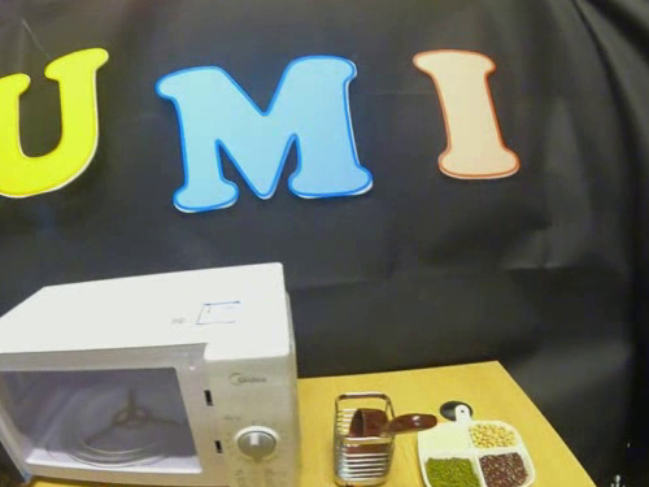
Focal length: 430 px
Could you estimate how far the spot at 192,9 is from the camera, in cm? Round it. 64 cm.
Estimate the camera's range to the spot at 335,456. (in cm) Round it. 46 cm.
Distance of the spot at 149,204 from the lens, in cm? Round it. 68 cm.
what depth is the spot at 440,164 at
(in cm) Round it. 74 cm.
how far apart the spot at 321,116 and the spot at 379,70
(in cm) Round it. 16 cm.
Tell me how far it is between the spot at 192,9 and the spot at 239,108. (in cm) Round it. 26 cm.
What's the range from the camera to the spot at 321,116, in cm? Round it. 71 cm.
